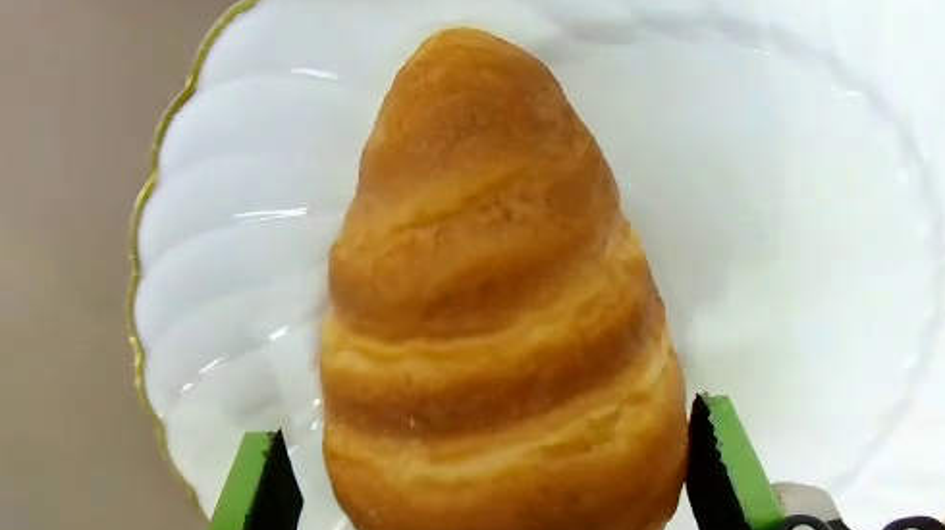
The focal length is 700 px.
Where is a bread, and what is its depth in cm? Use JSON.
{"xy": [492, 345], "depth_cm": 10.6}
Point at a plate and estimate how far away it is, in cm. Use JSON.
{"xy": [818, 153], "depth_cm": 12.5}
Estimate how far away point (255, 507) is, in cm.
11.6
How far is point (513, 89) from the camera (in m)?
0.102
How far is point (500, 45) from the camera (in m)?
0.106
